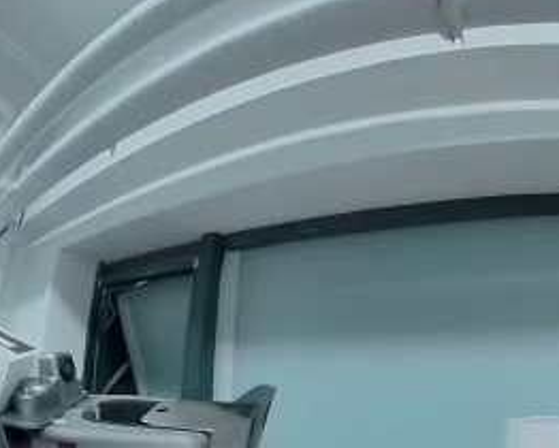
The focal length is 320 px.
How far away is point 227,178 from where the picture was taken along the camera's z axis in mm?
1160

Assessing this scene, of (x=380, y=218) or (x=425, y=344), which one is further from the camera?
(x=380, y=218)

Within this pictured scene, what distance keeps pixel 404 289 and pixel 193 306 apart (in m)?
0.89

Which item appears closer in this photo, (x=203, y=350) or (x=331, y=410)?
(x=331, y=410)

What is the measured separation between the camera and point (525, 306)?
2.520 ft

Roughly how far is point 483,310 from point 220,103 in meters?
1.07

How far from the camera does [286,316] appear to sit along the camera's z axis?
1191 mm

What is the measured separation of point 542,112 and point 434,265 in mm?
572

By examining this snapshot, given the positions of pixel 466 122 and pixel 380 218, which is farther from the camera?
pixel 380 218

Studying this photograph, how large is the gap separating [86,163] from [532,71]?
1617mm

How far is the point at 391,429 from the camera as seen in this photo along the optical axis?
0.81 metres

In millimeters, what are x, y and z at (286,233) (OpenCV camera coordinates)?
(28, 36, 1293)

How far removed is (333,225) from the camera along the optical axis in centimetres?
118.8

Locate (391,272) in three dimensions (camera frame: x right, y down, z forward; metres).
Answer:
(0.376, 0.154, 1.045)

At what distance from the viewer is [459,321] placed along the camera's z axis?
2.804ft

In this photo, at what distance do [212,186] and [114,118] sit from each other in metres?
0.43

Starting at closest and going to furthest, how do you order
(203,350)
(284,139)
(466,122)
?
(466,122), (284,139), (203,350)

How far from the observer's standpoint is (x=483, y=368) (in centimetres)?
75.5

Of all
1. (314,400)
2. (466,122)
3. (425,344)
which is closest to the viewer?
(466,122)

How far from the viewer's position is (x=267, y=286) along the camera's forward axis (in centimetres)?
129.6

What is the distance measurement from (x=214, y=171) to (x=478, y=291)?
0.99 meters

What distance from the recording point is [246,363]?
121.1cm

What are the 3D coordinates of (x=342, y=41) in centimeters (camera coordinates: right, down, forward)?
(13.7, -47.4, 81.5)
